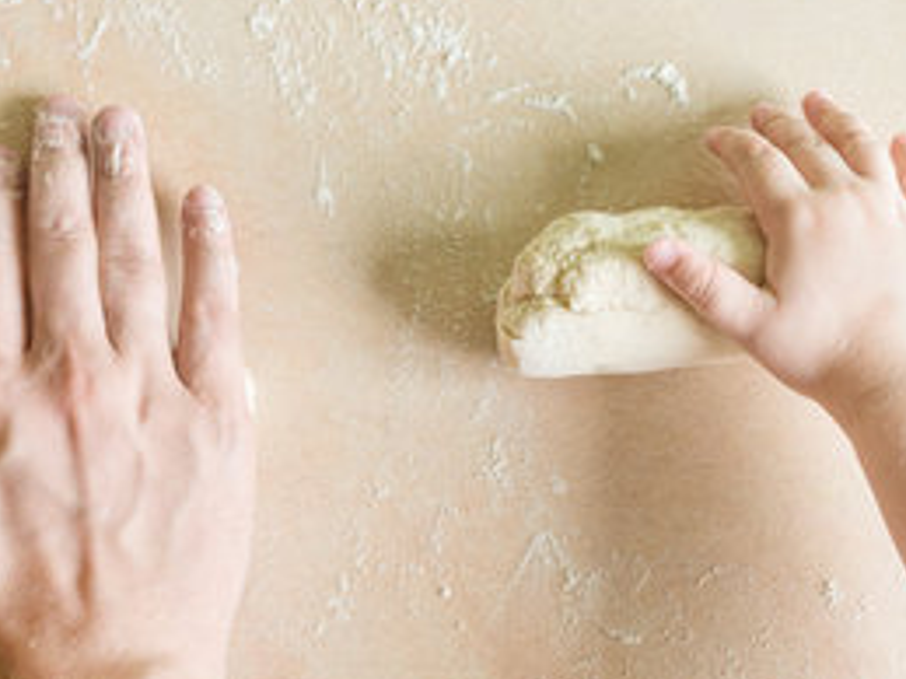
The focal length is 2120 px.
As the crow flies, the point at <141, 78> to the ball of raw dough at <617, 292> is 18 centimetres.
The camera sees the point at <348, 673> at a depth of 72 centimetres.
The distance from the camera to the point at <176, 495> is 69 centimetres.
